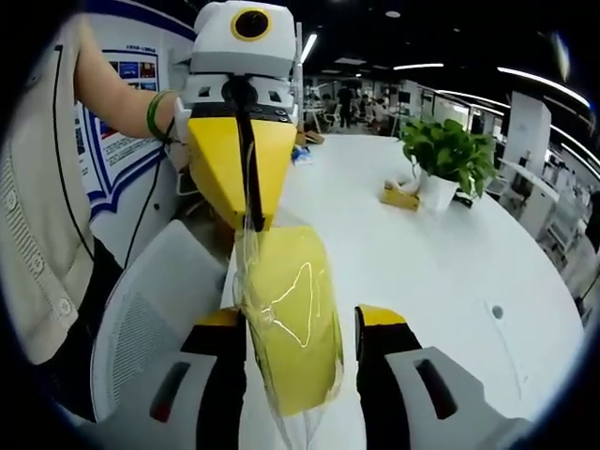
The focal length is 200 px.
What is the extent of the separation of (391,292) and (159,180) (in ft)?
6.614

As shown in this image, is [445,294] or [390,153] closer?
[445,294]

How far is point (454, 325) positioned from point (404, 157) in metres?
1.120

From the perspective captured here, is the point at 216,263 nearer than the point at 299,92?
Yes

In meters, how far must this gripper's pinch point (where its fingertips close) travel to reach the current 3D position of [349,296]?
0.259

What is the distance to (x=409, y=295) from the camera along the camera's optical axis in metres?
0.341

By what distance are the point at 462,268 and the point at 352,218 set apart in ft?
1.156

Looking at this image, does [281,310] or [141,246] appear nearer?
[281,310]

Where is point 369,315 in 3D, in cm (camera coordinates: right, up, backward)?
(3.6, -4.9, -9.0)

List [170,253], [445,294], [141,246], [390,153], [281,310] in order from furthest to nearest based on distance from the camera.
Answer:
1. [141,246]
2. [390,153]
3. [445,294]
4. [170,253]
5. [281,310]

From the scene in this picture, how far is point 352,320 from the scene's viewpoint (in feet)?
1.030

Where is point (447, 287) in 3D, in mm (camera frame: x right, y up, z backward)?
(330, -149, -339)

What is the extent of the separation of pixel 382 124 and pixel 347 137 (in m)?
4.200

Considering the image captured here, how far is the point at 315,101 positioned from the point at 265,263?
5685mm

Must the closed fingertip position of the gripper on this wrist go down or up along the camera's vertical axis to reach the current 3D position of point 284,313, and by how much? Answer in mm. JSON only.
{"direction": "up", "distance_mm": 22}

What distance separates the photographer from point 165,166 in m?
1.571

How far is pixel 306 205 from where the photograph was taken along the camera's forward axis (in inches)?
24.93

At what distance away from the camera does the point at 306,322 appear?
0.219 ft

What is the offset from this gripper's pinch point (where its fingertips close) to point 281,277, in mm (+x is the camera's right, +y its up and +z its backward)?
(-18, 35, 58)

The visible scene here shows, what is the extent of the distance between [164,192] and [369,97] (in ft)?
18.071

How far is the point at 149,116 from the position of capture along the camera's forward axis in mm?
179

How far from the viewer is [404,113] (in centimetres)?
440.6

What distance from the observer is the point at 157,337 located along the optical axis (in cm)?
21.2

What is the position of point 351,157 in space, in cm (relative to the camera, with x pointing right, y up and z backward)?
(28.1, 36.0, -105.6)

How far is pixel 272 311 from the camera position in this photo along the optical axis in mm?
65

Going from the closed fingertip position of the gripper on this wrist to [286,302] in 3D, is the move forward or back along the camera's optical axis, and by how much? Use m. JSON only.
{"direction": "back", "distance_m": 0.060}

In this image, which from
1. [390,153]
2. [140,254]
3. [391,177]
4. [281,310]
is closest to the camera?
[281,310]
